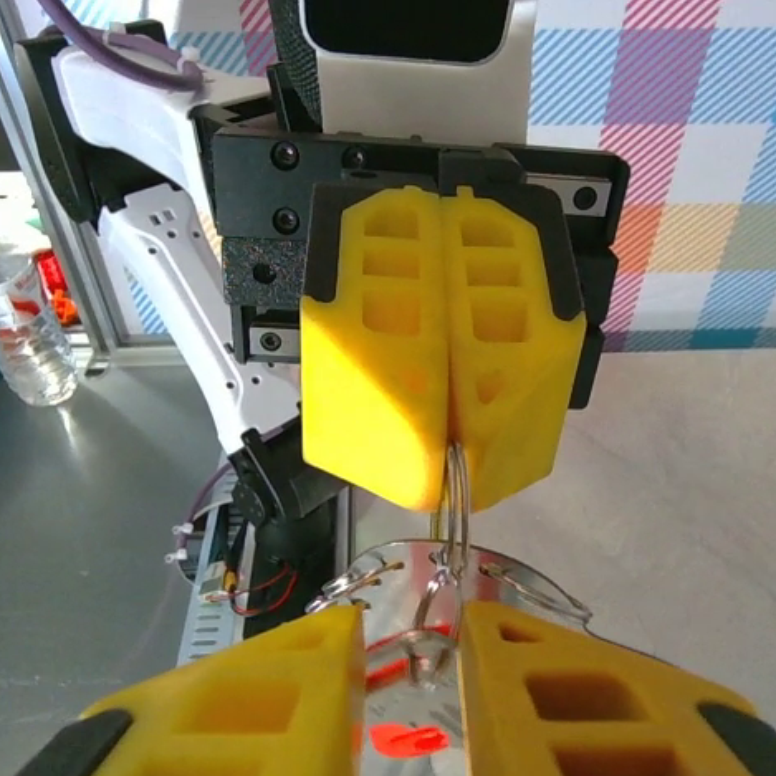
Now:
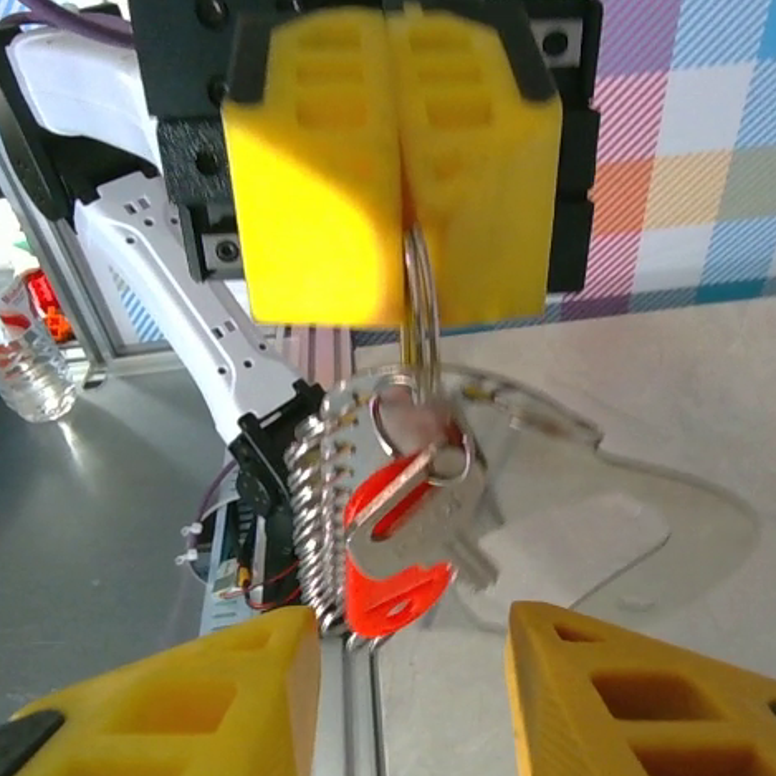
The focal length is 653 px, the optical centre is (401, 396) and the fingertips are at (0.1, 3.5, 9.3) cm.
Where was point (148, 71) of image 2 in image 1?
[221, 195]
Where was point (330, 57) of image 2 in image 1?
[391, 246]
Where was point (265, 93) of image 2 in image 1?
[337, 288]
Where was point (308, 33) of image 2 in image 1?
[374, 217]
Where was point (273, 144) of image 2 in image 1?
[342, 345]
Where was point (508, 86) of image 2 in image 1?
[542, 295]
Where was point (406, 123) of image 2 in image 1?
[455, 331]
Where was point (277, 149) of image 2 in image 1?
[345, 351]
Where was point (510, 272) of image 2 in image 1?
[529, 461]
